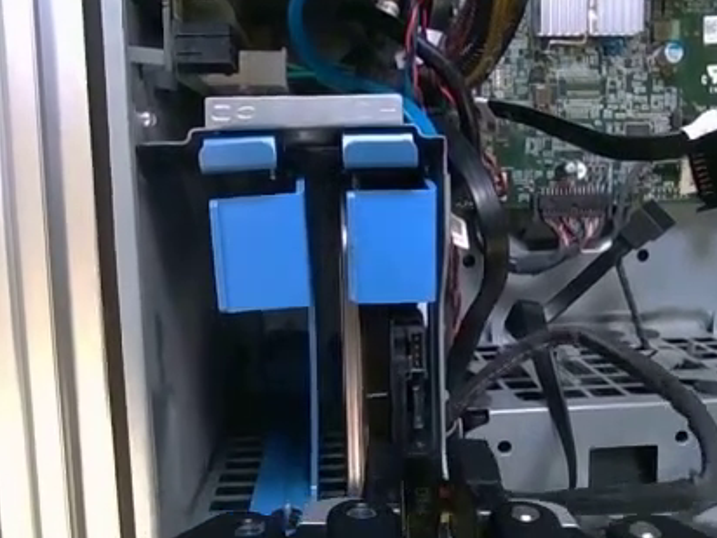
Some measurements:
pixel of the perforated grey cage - x=686, y=375
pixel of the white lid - Not in the image.
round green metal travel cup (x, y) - No round green metal travel cup visible.
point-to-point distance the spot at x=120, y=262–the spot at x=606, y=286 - 23.4 cm.
